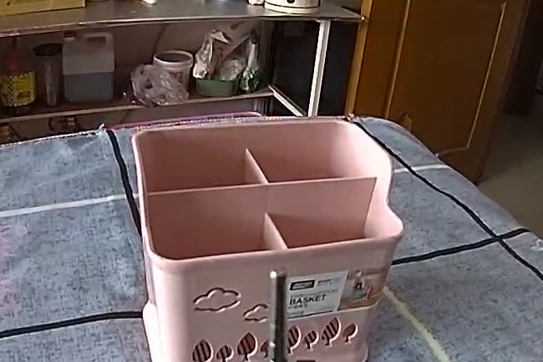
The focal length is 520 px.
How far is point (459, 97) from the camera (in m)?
1.742
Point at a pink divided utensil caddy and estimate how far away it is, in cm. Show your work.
Location: (241, 203)
Opposite edges: (145, 266), (396, 247)
Size in pixels = sqrt((396 - 145)**2 + (266 - 247)**2) = 252 px
Physical size ~ 14.0 cm
Distance from the camera = focal length * physical size / size in pixels = 520 * 14.0 / 252 = 28.9 cm
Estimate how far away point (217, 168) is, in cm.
32.8
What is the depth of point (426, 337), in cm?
37.1
